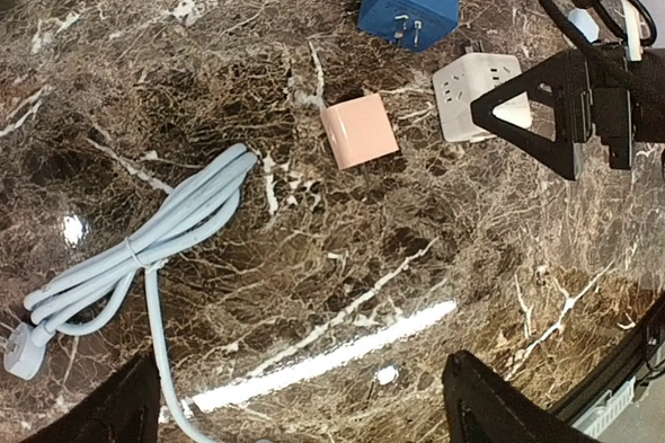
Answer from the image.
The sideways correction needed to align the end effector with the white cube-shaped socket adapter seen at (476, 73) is 122 mm right.
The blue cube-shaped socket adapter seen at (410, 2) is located 235 mm from the end effector's fingertips.
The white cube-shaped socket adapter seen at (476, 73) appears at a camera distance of 246 mm.
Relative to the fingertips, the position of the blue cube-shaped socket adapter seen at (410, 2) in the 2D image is higher.
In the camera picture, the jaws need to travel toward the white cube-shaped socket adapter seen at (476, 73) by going up.
